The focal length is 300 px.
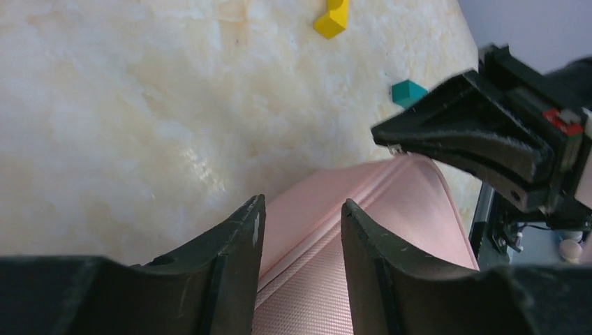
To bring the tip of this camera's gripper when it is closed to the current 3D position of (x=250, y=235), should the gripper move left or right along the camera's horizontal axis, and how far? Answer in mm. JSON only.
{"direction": "left", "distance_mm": 18}

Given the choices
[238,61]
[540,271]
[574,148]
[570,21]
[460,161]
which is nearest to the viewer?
[540,271]

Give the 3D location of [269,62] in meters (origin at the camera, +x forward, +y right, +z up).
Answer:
(0.272, -0.028, 0.095)

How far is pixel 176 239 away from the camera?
19.9 centimetres

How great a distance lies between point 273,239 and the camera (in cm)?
16.3

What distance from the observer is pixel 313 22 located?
1.043ft

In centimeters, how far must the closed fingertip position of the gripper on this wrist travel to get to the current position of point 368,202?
5.1

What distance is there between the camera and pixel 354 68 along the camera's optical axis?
0.35 metres

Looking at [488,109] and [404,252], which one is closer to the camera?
[404,252]

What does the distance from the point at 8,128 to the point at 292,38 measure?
8.92 inches

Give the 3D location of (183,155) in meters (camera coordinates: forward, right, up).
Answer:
(0.210, -0.082, 0.008)

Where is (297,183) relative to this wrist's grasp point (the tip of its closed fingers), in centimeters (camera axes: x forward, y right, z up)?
(12.3, -0.3, 0.5)

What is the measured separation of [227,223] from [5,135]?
13.8cm

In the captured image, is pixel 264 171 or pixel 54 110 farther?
pixel 264 171

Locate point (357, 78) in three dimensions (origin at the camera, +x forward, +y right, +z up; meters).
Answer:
(0.356, 0.067, 0.105)

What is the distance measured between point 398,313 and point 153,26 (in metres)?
0.23

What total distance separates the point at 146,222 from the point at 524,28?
0.80m

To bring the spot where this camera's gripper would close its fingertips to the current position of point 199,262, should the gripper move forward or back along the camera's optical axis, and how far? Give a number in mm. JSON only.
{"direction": "back", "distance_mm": 78}

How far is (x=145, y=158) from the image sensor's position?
194mm

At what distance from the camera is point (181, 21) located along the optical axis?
0.731ft

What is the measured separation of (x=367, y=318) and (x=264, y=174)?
0.17 meters

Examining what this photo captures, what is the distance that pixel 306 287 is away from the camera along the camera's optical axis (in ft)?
0.46

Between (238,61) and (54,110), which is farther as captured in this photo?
(238,61)

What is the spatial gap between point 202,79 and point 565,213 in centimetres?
58.0

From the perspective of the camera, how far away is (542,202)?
0.597 ft

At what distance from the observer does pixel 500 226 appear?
1.843 feet

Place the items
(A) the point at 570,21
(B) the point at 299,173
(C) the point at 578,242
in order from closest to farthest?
(B) the point at 299,173 < (A) the point at 570,21 < (C) the point at 578,242
